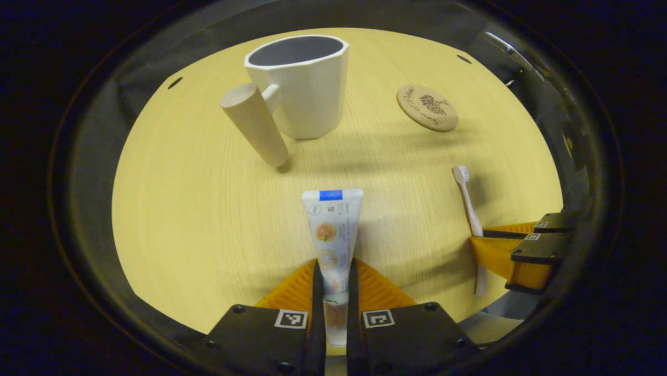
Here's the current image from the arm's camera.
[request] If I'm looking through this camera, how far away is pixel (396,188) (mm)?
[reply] Roughly 169 millimeters.
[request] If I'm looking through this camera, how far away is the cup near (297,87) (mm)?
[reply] Roughly 103 millimeters.
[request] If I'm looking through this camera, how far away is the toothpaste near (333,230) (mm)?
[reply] Roughly 113 millimeters.
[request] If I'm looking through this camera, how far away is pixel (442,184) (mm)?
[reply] Roughly 171 millimeters.
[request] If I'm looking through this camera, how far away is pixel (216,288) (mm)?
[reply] Roughly 136 millimeters.
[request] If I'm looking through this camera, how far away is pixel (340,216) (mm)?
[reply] Roughly 113 millimeters.
